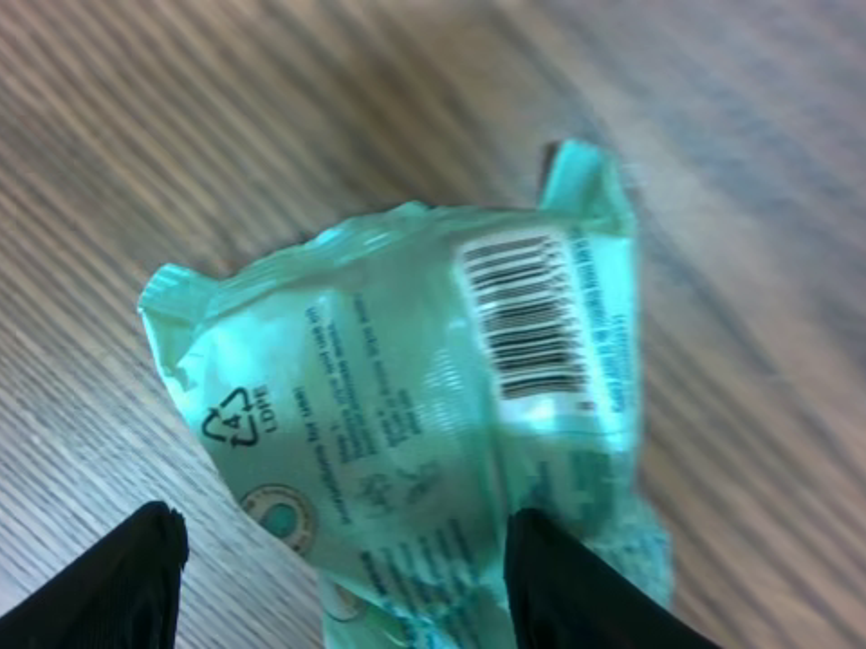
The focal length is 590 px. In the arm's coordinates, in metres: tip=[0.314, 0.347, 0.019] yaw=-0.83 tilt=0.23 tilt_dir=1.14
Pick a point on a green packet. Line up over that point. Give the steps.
Green packet: pixel (401, 370)
Spot straight below the gripper: (356, 536)
Offset right in the picture ≈ 0.006 m
Offset up in the picture ≈ 0.027 m
Picture right, in the arm's axes = (cos(yaw), sin(yaw)) = (cos(-0.83), sin(-0.83)) = (0.675, -0.738)
Picture up, in the arm's axes = (-sin(yaw), cos(yaw)) = (0.738, 0.675)
Move = offset right * picture right + offset up * picture up = 0.006 * (0.675, -0.738) + 0.027 * (0.738, 0.675) = (0.024, 0.014) m
Target = tip + move = (0.314, 0.347) + (0.024, 0.014) = (0.338, 0.361) m
Distance to move = sqrt(0.024^2 + 0.014^2) = 0.028 m
Lined up to begin with (within 0.02 m)? 0.028 >= 0.02, so no
